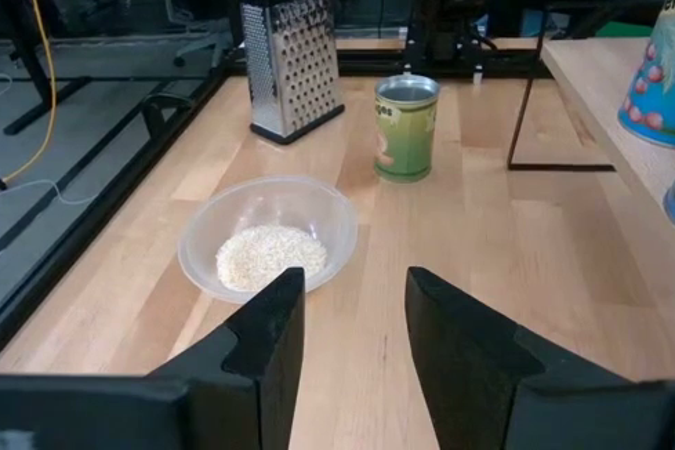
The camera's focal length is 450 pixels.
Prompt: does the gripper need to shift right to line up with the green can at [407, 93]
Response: Yes.

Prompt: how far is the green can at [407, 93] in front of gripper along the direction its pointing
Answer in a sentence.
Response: In the gripper's forward direction, the gap from the tips to the green can at [407, 93] measures 15.6 inches.

